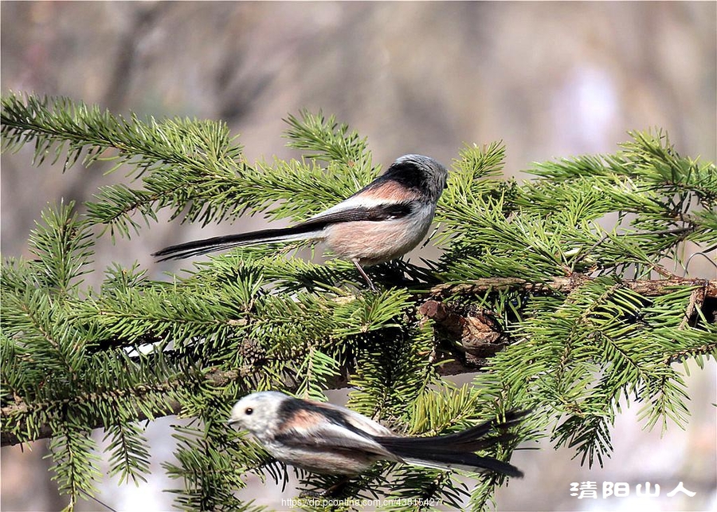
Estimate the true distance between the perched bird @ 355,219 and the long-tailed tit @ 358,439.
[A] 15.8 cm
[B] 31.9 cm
[A]
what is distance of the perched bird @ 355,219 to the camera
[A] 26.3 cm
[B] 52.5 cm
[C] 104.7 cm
[B]
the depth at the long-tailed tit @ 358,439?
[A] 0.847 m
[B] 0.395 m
[B]
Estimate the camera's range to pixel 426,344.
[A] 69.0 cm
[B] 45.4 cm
[B]
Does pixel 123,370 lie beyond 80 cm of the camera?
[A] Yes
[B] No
[B]
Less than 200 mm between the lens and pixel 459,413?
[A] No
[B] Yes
[A]
